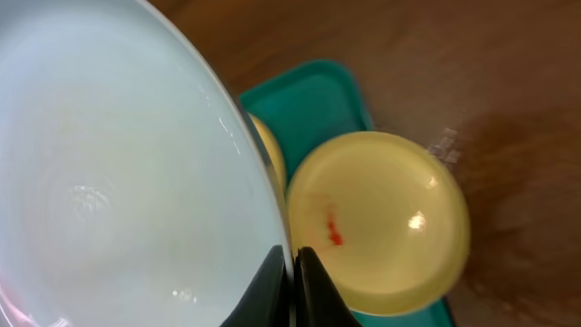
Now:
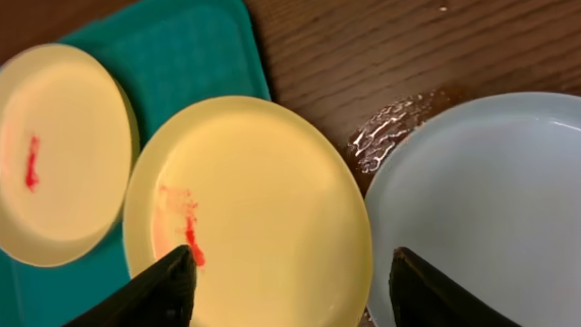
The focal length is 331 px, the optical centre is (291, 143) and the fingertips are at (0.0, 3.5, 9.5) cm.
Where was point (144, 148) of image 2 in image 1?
[298, 167]
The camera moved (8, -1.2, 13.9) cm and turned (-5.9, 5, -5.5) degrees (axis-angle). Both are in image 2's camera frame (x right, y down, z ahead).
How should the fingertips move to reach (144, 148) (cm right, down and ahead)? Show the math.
In image 1: (298, 167)
Lens distortion: small
Without the rotation = (298, 167) rotated by (5.9, -5, 5.5) degrees = (268, 132)
Parallax in x = 268 - 144 = 124 px
Pixels from centre = 268 - 291 = -23 px
Depth = (focal length × move right - pixels from centre × move ahead) / parallax = (331 × 8 - (-23) × 13.9) / 124 = (2648 - (-319.7)) / 124 = 2967.7 / 124 = 23.9 cm
Right of the camera = (x - centre x) × depth / focal length = (144 - 291) × 23.9 / 331 = -10.6 cm
Down from the camera = (y - centre y) × depth / focal length = (148 - 143) × 23.9 / 331 = 0.4 cm
From the fingertips = (right, down, depth) - fingertips = (-10.6, 0.4, 23.9) - (0.0, 3.5, 9.5) = (-10.6, -3.1, 14.4) cm
Would the fingertips close on that exact spot? no
